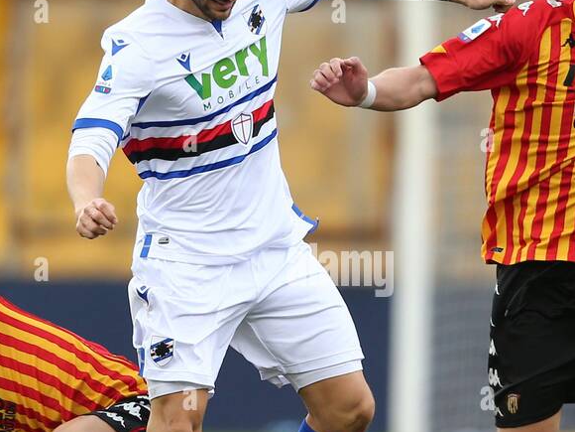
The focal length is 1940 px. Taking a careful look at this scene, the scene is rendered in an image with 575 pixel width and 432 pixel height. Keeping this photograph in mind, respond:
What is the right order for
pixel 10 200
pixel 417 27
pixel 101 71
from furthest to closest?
pixel 10 200, pixel 417 27, pixel 101 71

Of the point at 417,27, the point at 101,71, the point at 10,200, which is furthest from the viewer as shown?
the point at 10,200

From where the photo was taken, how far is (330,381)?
620 cm

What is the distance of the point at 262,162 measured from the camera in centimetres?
622

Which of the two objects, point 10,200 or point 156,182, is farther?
point 10,200

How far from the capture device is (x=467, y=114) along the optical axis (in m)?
13.6

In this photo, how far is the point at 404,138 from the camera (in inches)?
516

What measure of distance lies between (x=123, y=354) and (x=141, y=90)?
7.72 metres

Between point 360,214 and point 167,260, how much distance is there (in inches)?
362

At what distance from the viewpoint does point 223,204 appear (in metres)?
6.10

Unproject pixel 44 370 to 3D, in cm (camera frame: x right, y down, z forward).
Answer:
(-77, 49, 610)

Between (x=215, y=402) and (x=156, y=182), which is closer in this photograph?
(x=156, y=182)

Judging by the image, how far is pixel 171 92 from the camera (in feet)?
19.4

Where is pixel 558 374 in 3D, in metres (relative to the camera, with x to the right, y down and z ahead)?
(0.86, 0.50, 6.09)

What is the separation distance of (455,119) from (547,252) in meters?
7.52

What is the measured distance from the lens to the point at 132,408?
20.3ft

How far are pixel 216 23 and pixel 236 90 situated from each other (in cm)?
22

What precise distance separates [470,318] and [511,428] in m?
7.18

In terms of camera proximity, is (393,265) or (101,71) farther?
(393,265)

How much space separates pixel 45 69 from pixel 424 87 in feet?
34.8

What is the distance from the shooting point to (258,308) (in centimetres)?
618

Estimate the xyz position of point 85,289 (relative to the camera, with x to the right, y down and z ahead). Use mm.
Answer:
(-1463, 533, 14091)

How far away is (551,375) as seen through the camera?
6.09 m
